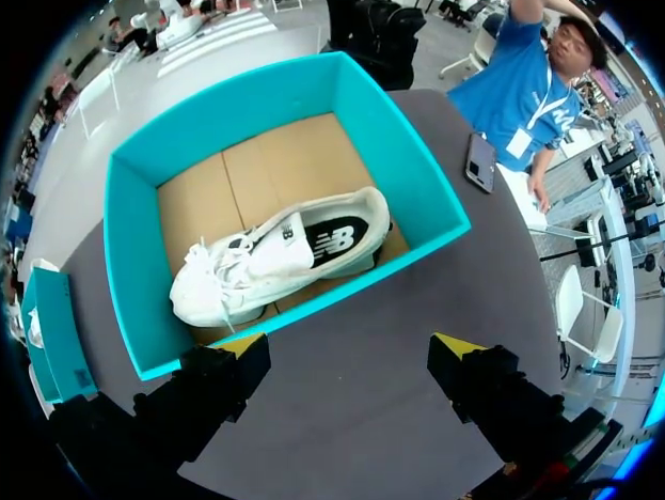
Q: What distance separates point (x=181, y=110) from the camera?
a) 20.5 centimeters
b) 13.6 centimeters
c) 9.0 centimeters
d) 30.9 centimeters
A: a
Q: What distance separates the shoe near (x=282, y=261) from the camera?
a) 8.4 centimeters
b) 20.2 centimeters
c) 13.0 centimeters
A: b
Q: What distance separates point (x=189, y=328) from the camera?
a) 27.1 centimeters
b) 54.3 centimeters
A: a
